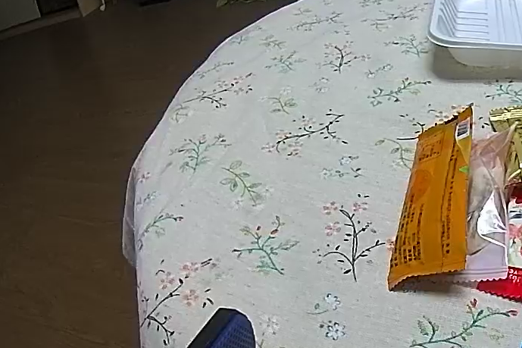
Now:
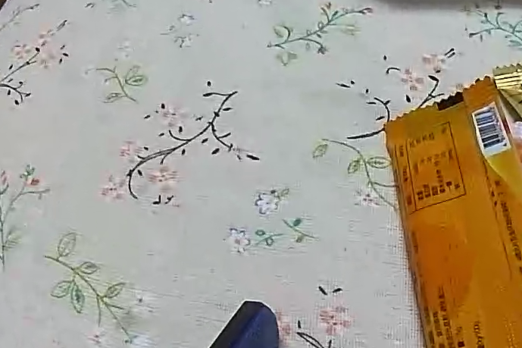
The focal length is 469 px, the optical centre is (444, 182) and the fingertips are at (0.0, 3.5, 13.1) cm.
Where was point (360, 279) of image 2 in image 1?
[380, 194]
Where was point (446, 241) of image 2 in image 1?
[423, 175]
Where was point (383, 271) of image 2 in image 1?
[393, 193]
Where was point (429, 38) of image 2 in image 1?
[459, 97]
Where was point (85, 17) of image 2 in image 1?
[263, 72]
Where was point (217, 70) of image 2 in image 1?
[336, 104]
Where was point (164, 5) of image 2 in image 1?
[312, 72]
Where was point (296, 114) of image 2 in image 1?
[372, 127]
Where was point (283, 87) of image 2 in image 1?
[369, 115]
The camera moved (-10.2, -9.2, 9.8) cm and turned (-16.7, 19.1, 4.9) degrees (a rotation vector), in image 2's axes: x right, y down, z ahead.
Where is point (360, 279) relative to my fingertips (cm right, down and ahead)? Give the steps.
Same point in image 1: (380, 194)
Lens distortion: small
Corrected for the turn = (380, 194) rotated by (16.7, -19.1, -4.9) degrees = (195, 60)
Shift in y = 60 - 279 = -219 px
Pixels from centre = 60 - 182 = -122 px
Depth = (focal length * move down - pixels from centre * move ahead) / shift = (469 * (-9.2) - (-122) * 9.8) / (-219) = (-4314.8 - (-1195.6)) / (-219) = -3119.2 / (-219) = 14.2 cm
Right of the camera = (x - centre x) * depth / focal length = (360 - 444) * 14.2 / 469 = -2.5 cm
Down from the camera = (y - centre y) * depth / focal length = (279 - 182) * 14.2 / 469 = 2.9 cm
Offset = (right, down, depth) - fingertips = (-2.5, 2.9, 14.2) - (0.0, 3.5, 13.1) = (-2.5, -0.6, 1.1) cm
Between the fingers? maybe
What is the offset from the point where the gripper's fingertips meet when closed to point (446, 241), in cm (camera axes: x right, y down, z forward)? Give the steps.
Same point in image 1: (423, 175)
Lens distortion: small
Corrected for the turn = (423, 175) rotated by (16.7, -19.1, -4.9) degrees = (244, 36)
Shift in y = 36 - 241 = -205 px
Pixels from centre = 36 - 182 = -146 px
Depth = (focal length * move down - pixels from centre * move ahead) / shift = (469 * (-9.2) - (-146) * 9.8) / (-205) = (-4314.8 - (-1430.8)) / (-205) = -2884 / (-205) = 14.1 cm
Right of the camera = (x - centre x) * depth / focal length = (446 - 444) * 14.1 / 469 = 0.1 cm
Down from the camera = (y - centre y) * depth / focal length = (241 - 182) * 14.1 / 469 = 1.8 cm
Offset = (right, down, depth) - fingertips = (0.1, 1.8, 14.1) - (0.0, 3.5, 13.1) = (0.1, -1.7, 1.0) cm
Between the fingers? maybe
